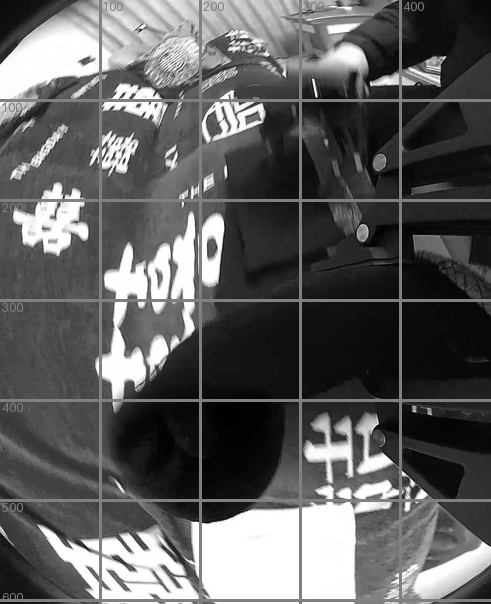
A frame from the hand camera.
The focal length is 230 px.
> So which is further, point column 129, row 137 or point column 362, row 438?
Point column 129, row 137.
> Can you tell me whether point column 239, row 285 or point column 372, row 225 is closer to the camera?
Point column 372, row 225.
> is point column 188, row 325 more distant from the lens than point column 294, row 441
Yes.
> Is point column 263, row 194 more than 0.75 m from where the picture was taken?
No.
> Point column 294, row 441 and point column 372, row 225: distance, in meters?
0.263 m.
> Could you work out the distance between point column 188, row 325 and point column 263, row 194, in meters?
0.228 m.
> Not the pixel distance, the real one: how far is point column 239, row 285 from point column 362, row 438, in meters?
0.239 m.
